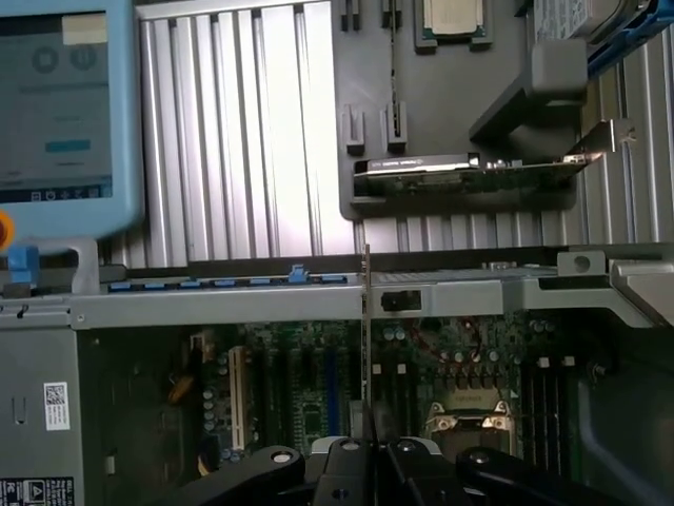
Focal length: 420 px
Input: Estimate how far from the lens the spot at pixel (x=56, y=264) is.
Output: 10.3 in
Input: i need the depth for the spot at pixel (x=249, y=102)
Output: 15.0 in
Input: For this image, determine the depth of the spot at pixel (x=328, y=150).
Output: 14.8 in
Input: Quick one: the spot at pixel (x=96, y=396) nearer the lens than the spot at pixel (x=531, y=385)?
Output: yes
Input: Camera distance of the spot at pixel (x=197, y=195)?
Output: 15.1 in
